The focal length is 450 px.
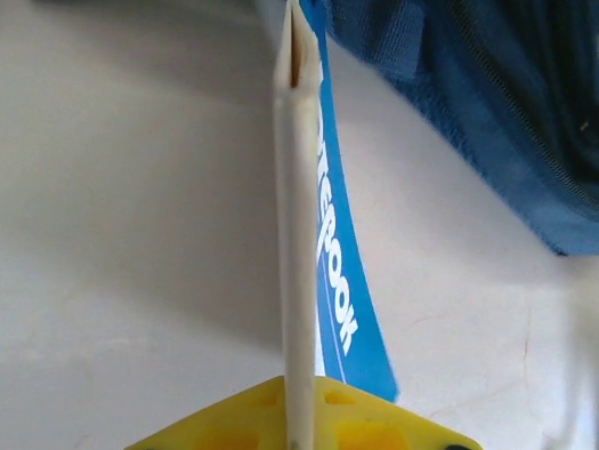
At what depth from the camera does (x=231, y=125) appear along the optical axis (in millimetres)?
166

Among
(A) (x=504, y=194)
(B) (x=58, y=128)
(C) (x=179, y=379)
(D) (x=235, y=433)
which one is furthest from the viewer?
(A) (x=504, y=194)

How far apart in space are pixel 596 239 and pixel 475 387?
0.368 feet

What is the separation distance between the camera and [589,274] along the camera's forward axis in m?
0.31

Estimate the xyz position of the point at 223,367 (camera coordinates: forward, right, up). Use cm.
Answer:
(18.5, -3.2, -5.9)

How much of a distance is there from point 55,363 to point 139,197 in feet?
0.21

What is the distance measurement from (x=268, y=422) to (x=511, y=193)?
0.623 feet

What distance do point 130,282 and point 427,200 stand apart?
5.57 inches

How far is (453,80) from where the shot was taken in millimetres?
170

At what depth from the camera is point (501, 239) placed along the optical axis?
254mm

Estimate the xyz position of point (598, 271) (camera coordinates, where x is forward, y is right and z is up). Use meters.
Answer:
(0.313, 0.210, -0.032)

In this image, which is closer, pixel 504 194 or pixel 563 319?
pixel 504 194

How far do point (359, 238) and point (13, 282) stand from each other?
13.6 cm

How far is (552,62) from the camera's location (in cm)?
16.9

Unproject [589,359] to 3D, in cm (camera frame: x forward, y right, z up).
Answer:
(33.3, 21.7, -10.0)

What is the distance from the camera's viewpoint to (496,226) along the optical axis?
0.25 metres

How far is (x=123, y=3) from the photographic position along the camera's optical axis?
0.14m

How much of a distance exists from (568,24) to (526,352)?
209 millimetres

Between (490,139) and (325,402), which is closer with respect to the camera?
(325,402)

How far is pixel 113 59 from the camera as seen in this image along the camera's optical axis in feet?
0.47

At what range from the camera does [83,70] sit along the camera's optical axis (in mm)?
139

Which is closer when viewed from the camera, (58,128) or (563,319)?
(58,128)

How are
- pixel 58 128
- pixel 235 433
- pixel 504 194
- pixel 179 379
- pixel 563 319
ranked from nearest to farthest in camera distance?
pixel 235 433, pixel 58 128, pixel 179 379, pixel 504 194, pixel 563 319
